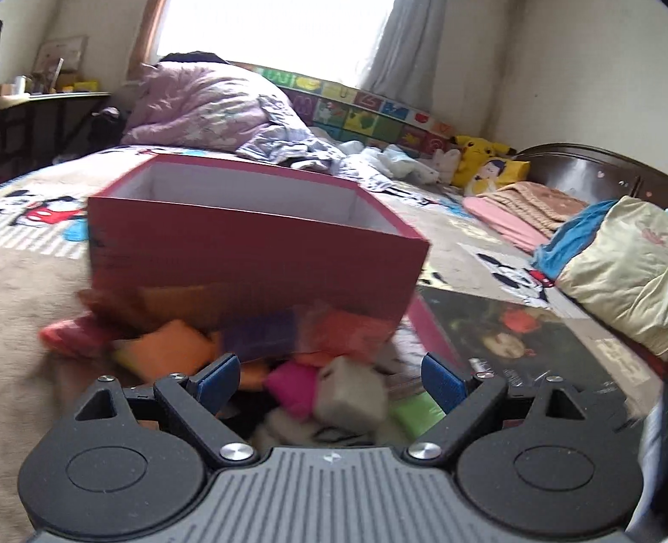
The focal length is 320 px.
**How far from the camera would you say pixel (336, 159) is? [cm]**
106.2

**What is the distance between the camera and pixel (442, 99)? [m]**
1.742

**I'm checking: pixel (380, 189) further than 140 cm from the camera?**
no

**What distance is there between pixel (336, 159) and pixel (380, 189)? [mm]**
185

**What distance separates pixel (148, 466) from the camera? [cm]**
4.7

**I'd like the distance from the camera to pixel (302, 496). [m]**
0.046

